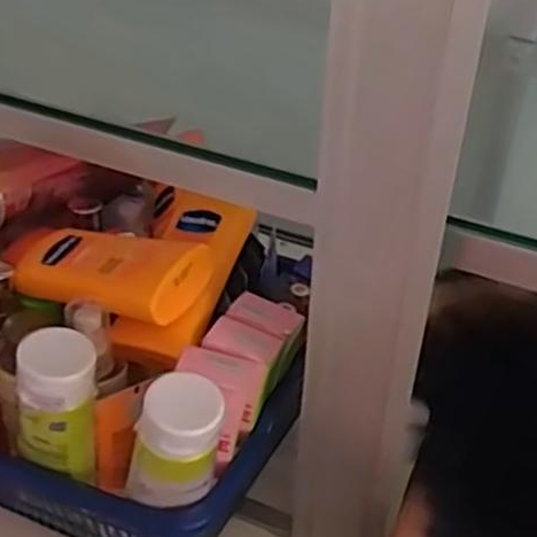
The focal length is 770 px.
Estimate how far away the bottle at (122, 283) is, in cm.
44.2
